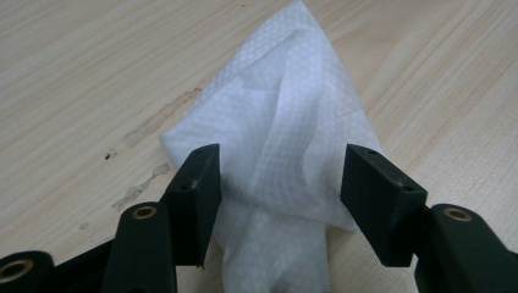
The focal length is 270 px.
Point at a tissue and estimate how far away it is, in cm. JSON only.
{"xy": [287, 122], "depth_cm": 9.1}
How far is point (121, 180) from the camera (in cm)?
11.9
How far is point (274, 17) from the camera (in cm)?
12.1
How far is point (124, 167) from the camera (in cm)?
12.1
